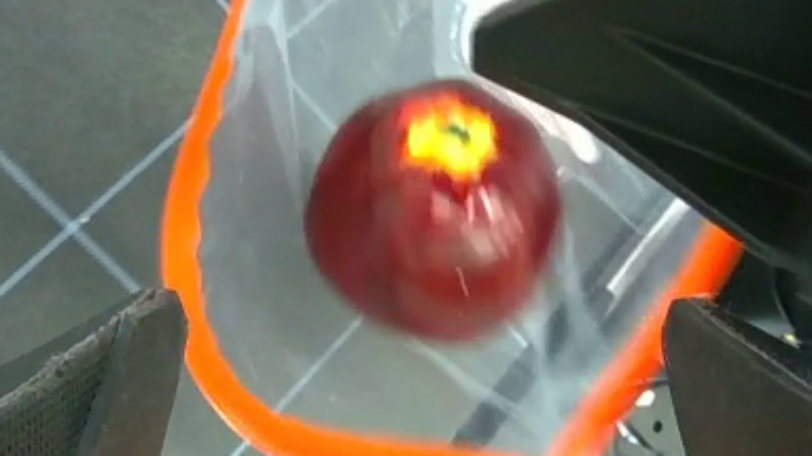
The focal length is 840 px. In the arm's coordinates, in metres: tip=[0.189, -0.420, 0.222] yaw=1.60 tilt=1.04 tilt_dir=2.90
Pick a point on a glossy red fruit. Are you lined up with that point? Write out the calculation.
Glossy red fruit: pixel (431, 202)
Spot straight below the gripper: (210, 306)
Offset right in the image ≈ 0.023 m
Offset up in the image ≈ 0.026 m
Image right, in the arm's axes = (cos(yaw), sin(yaw)) = (cos(1.60), sin(1.60)) = (-0.029, 1.000)
Image up, in the arm's axes = (-sin(yaw), cos(yaw)) = (-1.000, -0.029)
Move = offset right · image right + offset up · image up = 0.023 · (-0.029, 1.000) + 0.026 · (-1.000, -0.029) = (-0.027, 0.022) m
Target = tip + move = (0.189, -0.420) + (-0.027, 0.022) = (0.162, -0.398) m
Distance to move = √((-0.027)² + 0.022²) = 0.035 m
Lined up (within 0.02 m)? 0.035 ≥ 0.02, so no
